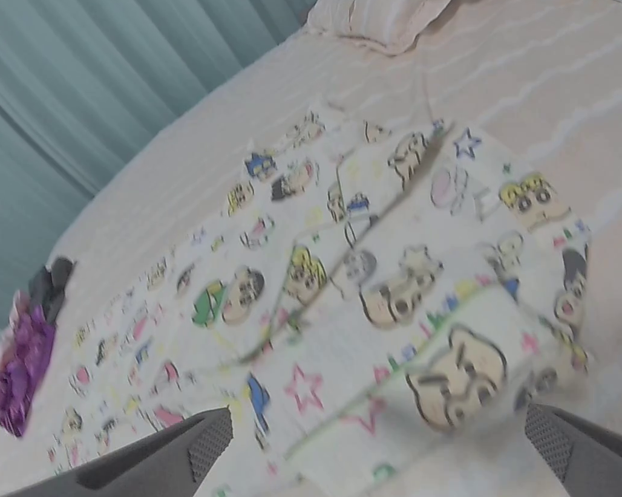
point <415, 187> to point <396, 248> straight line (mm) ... 60
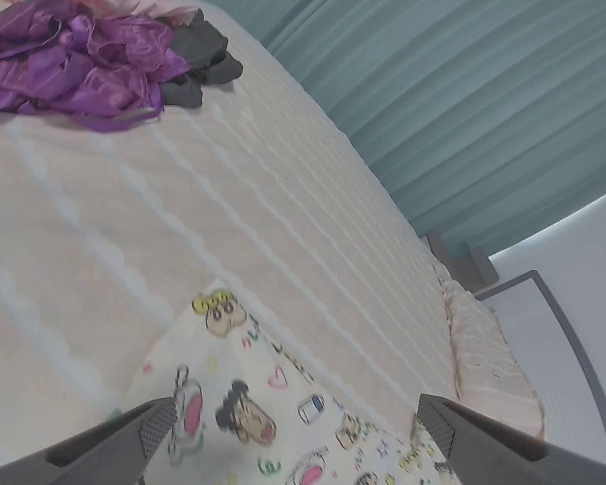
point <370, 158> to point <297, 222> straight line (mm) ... 1128
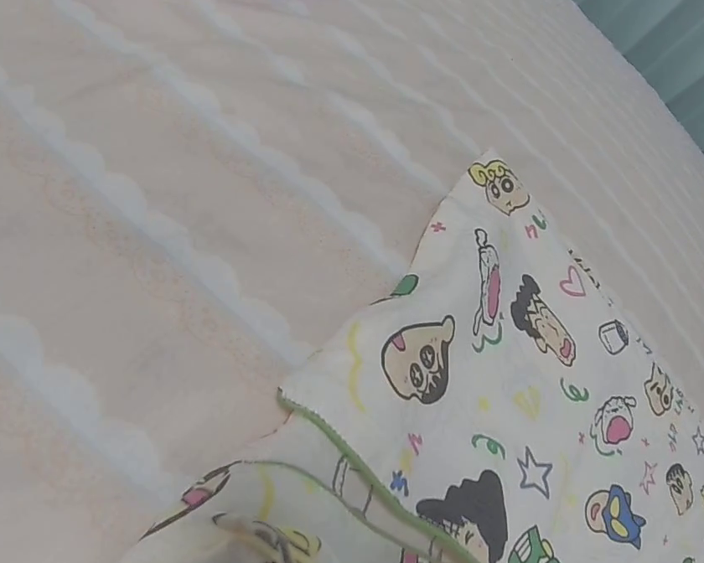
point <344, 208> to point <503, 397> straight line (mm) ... 131
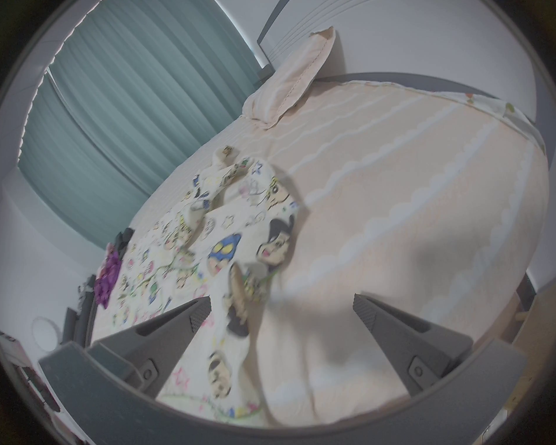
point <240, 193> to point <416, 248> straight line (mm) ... 223
